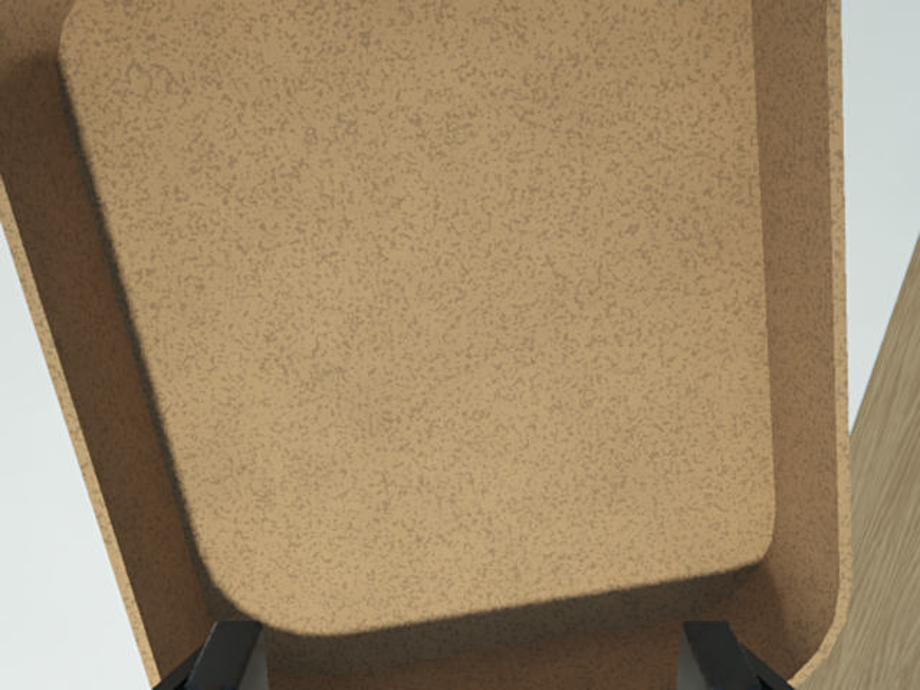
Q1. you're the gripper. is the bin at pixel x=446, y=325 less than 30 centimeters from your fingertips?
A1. Yes.

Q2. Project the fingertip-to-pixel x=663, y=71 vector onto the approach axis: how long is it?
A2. 20.8 centimeters.

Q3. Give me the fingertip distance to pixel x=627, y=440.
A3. 22.4 centimeters.

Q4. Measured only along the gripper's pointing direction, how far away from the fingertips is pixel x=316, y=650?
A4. 20.2 centimeters.

